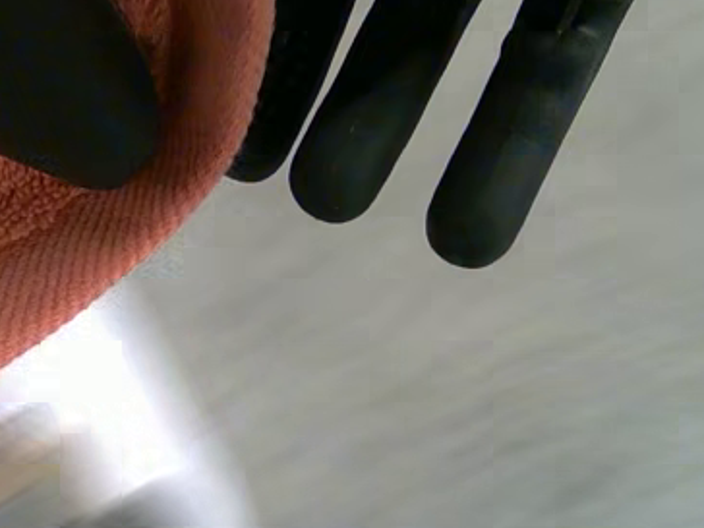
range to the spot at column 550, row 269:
56.9 cm.
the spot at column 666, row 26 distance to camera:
52.9 cm.
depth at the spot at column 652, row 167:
55.1 cm.
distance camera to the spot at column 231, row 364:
59.3 cm.
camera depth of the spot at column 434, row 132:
52.9 cm.
